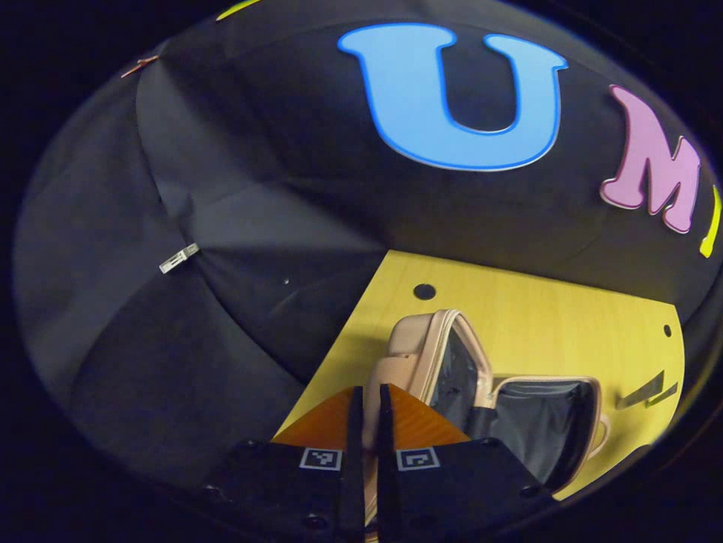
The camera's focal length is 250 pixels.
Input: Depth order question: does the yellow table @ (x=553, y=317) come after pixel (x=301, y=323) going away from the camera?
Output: no
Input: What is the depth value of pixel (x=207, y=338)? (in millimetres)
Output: Estimated at 479 millimetres.
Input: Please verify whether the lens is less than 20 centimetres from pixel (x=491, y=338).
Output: no
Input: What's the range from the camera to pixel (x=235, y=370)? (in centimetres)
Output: About 52.9 centimetres from the camera.
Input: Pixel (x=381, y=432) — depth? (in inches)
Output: About 3.5 inches from the camera.
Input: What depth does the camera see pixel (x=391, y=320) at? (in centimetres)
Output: About 41.9 centimetres from the camera.
